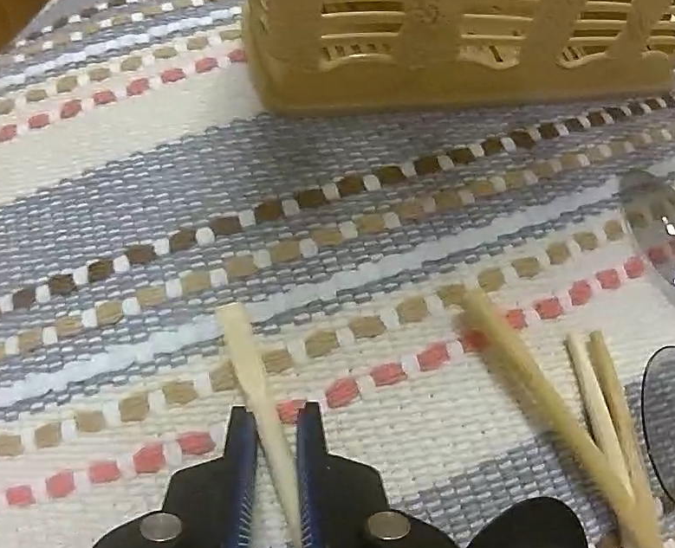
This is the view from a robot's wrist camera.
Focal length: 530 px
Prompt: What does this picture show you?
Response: It shows my gripper over a striped woven cloth with several wooden sticks on it and a tan slatted basket behind them.

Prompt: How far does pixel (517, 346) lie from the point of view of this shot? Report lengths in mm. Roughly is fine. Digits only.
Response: 138

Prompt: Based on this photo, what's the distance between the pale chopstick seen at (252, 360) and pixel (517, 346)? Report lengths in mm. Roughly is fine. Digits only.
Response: 71

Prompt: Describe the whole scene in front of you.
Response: My gripper's dark jaws are positioned around a pale wooden stick on a woven, striped cloth. More wooden sticks lie to the right, next to some shiny rounded objects at the edge of the view. A yellowish-tan basket with slatted openings sits at the back.

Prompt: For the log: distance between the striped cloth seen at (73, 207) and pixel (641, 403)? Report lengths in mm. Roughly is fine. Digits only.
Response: 185

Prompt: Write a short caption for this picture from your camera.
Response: A robot gripper around a pale wooden stick on a striped woven cloth.

